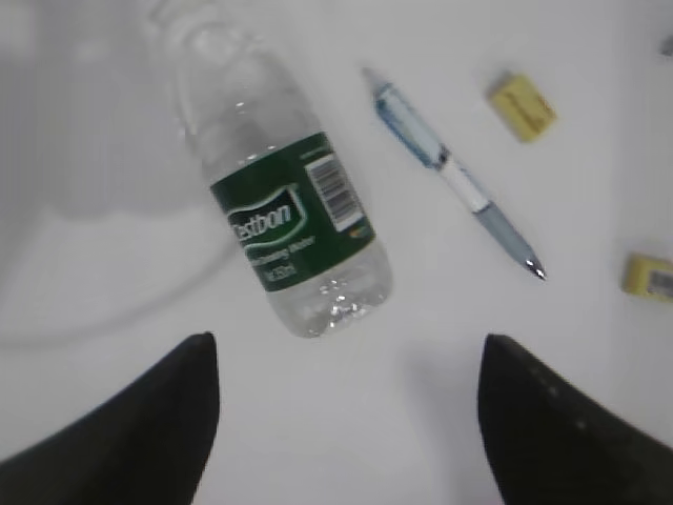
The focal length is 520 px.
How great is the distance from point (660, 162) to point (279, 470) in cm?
27.7

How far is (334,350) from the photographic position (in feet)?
0.901

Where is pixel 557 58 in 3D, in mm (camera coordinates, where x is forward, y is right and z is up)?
(291, 123, 98)

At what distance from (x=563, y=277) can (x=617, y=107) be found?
102 millimetres

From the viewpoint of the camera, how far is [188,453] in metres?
0.100

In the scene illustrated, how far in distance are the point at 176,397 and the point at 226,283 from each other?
172mm

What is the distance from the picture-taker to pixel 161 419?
8.7 centimetres

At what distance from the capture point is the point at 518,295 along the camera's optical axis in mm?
292

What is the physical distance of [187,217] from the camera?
258mm

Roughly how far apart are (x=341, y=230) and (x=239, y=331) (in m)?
0.087

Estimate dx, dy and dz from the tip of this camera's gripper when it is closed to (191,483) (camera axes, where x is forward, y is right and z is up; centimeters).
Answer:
(-1.8, -3.1, -1.7)

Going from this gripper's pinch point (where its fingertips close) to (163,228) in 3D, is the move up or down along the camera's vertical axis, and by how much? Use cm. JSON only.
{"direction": "up", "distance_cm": 3.4}

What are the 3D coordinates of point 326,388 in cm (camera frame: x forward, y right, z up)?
(27.5, -0.6, -8.2)

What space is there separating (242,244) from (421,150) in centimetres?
10.9

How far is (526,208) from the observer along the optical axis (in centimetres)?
29.1

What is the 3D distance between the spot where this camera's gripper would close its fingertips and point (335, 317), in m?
0.110

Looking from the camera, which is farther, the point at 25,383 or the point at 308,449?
the point at 308,449

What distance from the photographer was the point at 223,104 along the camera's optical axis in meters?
0.259

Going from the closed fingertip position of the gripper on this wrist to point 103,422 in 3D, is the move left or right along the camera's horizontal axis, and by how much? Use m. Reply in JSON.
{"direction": "left", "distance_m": 0.038}

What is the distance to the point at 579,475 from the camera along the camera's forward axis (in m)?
0.074

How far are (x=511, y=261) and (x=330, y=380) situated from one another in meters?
0.120

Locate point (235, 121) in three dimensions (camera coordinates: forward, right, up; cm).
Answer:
(26.1, -5.1, 5.6)

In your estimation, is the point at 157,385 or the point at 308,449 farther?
the point at 308,449

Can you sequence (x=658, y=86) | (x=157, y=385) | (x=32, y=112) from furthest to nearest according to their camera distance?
1. (x=658, y=86)
2. (x=32, y=112)
3. (x=157, y=385)

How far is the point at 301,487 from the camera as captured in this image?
0.275m

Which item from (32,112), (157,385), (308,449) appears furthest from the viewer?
(308,449)

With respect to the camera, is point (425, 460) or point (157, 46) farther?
point (425, 460)
